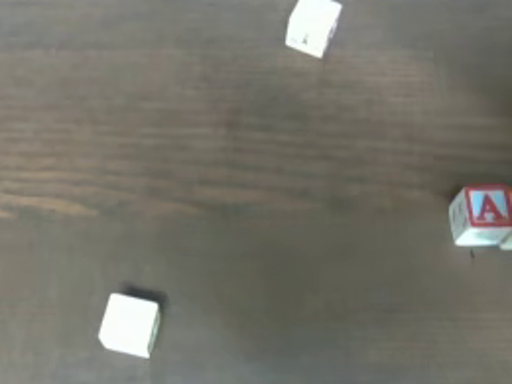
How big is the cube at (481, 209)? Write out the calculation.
Real span ≈ 3.9 cm
Opposite edges: (481, 186), (481, 245)
Span in pixels = 245 - 186 = 59 px
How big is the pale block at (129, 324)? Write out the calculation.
Real span ≈ 3.4 cm
Opposite edges: (123, 351), (136, 297)
Span in pixels = √((136 - 123)² + (351 - 297)²) = 56 px
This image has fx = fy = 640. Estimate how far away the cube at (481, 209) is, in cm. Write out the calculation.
Distance = focal length · real span / span in pixels = 640 · 3.9 / 59 = 42.3 cm
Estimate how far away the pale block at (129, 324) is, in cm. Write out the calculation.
Distance = focal length · real span / span in pixels = 640 · 3.4 / 56 = 38.9 cm
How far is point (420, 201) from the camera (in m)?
0.449
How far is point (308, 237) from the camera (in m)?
0.443
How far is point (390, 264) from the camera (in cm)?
43.4
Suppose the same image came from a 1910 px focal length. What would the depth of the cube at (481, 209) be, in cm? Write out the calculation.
Distance = focal length · real span / span in pixels = 1910 · 3.9 / 59 = 126.3 cm
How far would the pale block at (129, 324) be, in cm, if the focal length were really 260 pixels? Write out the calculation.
Distance = focal length · real span / span in pixels = 260 · 3.4 / 56 = 15.8 cm
